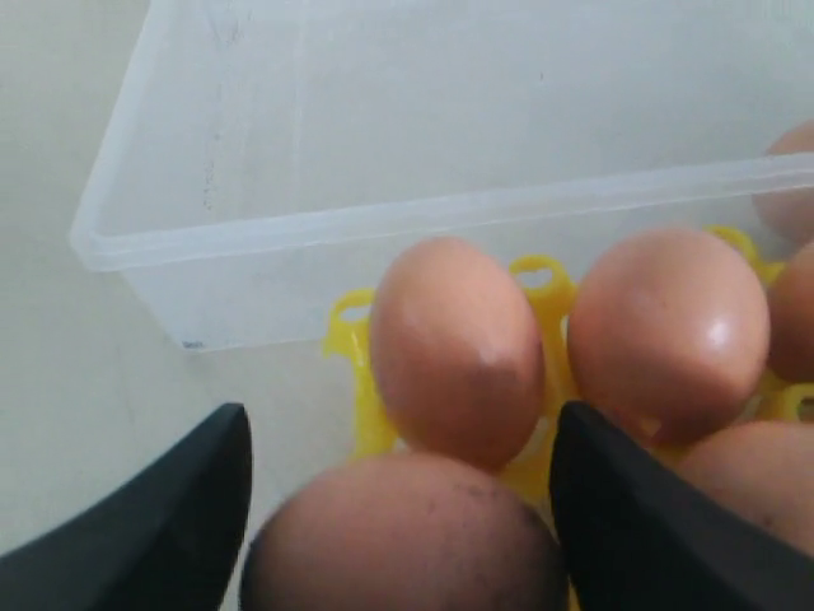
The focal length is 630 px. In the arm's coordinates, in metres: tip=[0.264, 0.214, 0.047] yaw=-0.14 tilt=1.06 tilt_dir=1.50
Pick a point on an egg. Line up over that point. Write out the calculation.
Egg: pixel (401, 535)
Spot straight below the gripper: (427, 553)
Offset right in the picture ≈ 0.002 m
Offset up in the picture ≈ -0.023 m (measured parallel to the ground, though from here the point appears above the landing spot)
Picture right, in the arm's axes = (cos(yaw), sin(yaw)) = (cos(-0.14), sin(-0.14)) = (0.990, -0.140)
Picture up, in the arm's axes = (-sin(yaw), cos(yaw)) = (0.140, 0.990)
Move = offset right × picture right + offset up × picture up = 0.002 × (0.990, -0.140) + (-0.023) × (0.140, 0.990) = (-0.001, -0.023) m
Goal = tip + move = (0.264, 0.214) + (-0.001, -0.023) = (0.263, 0.191) m
Distance to move = √((-0.001)² + (-0.023)²) = 0.023 m
Lined up to begin with (within 0.02 m)? 0.023 ≥ 0.02, so no
